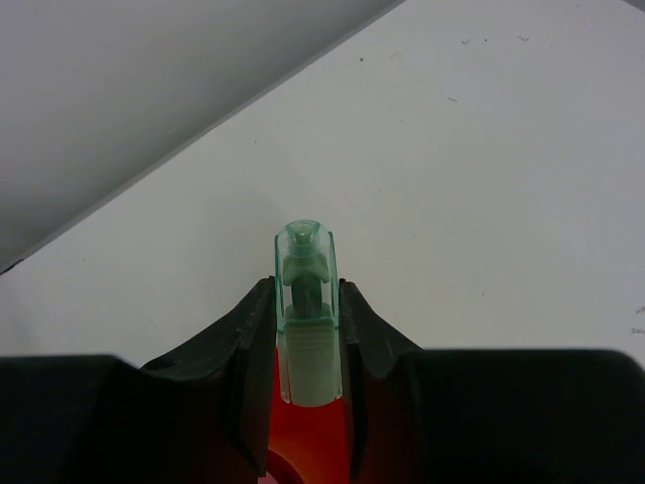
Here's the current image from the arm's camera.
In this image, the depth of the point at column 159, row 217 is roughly 36.3 cm.
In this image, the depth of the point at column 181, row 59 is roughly 43.3 cm.
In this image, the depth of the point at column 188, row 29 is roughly 41.4 cm.
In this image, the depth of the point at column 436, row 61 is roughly 38.3 cm.
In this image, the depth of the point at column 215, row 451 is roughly 6.5 cm.
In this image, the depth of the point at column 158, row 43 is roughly 40.6 cm.
